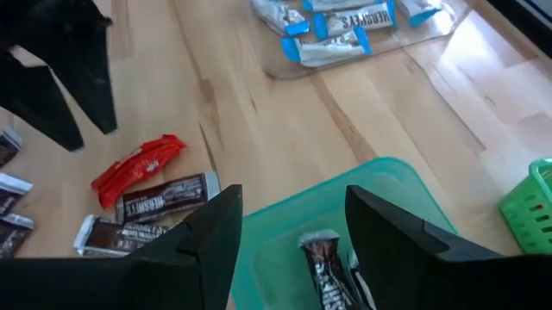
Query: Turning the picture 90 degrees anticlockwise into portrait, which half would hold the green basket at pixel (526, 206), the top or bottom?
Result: top
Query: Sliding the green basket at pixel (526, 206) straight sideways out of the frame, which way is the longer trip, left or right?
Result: left
